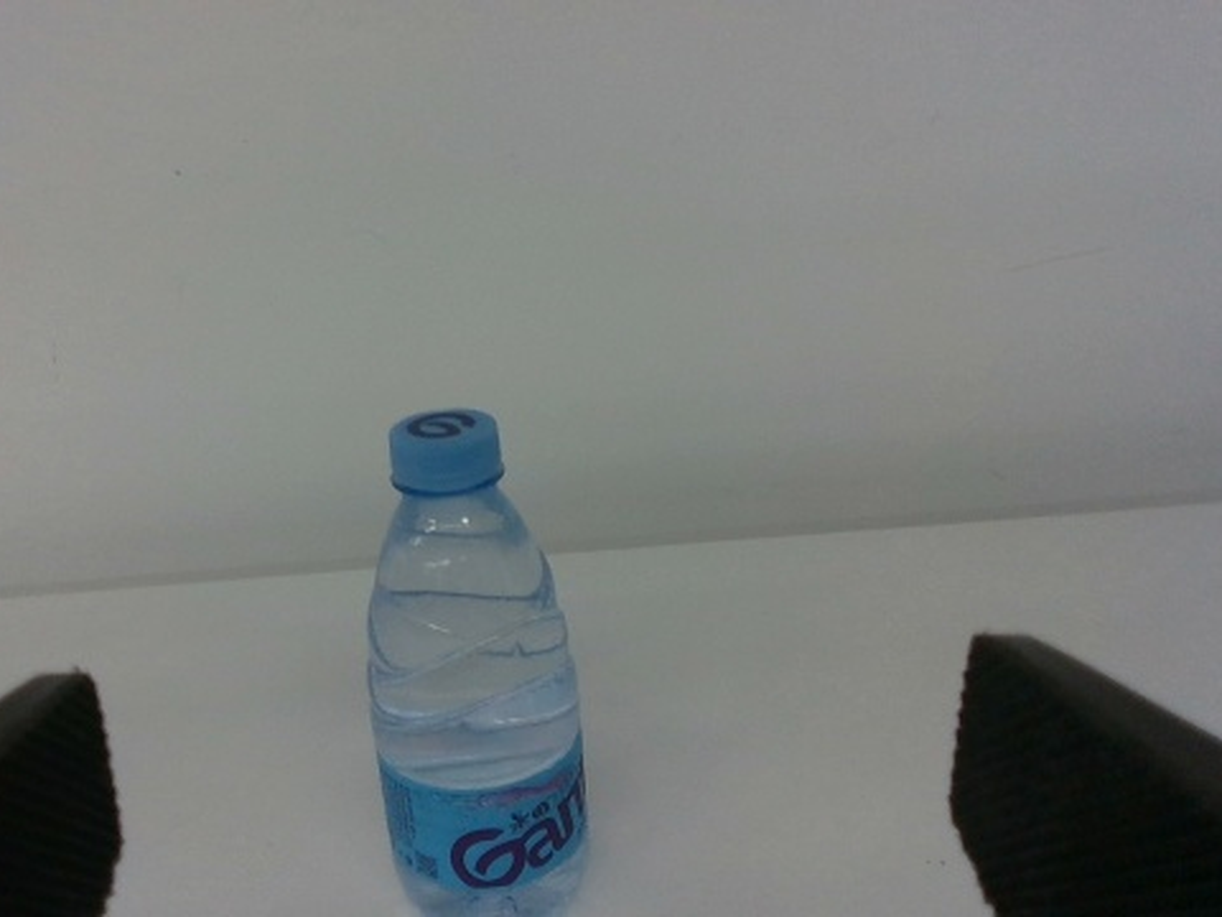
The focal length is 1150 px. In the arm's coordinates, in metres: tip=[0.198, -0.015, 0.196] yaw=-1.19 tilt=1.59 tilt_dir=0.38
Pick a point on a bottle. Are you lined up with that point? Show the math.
Bottle: at (474, 668)
Going straight down, the gripper lands: below the image
Gap right in the image ≈ -0.015 m
Gap up in the image ≈ 0.181 m
Image right, in the arm's axes = (cos(yaw), sin(yaw)) = (cos(-1.19), sin(-1.19)) = (0.372, -0.928)
Image up, in the arm's axes = (-sin(yaw), cos(yaw)) = (0.928, 0.372)
Move = gap right × image right + gap up × image up = -0.015 × (0.372, -0.928) + 0.181 × (0.928, 0.372) = (0.162, 0.081) m
Goal = tip + move = (0.198, -0.015) + (0.162, 0.081) = (0.360, 0.066) m
Distance to move = √(0.162² + 0.081²) = 0.181 m
Lined up (within 0.02 m)? 0.181 ≥ 0.02, so no
